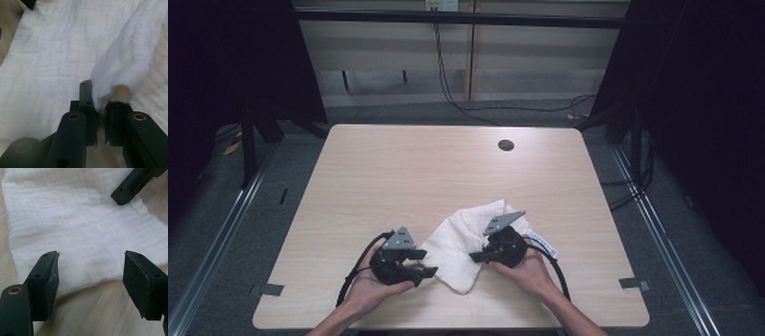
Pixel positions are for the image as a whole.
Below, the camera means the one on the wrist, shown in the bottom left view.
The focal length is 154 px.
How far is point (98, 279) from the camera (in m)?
0.128
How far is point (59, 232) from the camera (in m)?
0.139
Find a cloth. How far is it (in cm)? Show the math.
Pixel: (82, 224)
Edges: (9, 235), (156, 216)
Apparent span = sqrt((156 - 9)**2 + (235 - 216)**2) = 148 px
Actual span ~ 15.6 cm
Depth = focal length * actual span / apparent span = 154 * 15.6 / 148 = 16.2 cm
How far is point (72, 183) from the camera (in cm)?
16.3
